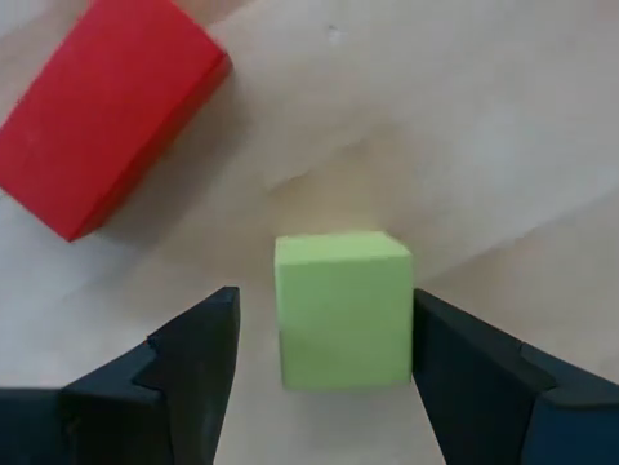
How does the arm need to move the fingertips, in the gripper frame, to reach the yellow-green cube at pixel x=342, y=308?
Shift 0.1 cm right, 1.1 cm up and 1.9 cm back.
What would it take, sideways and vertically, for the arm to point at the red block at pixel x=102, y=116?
Translate 5.1 cm left and 4.9 cm up.
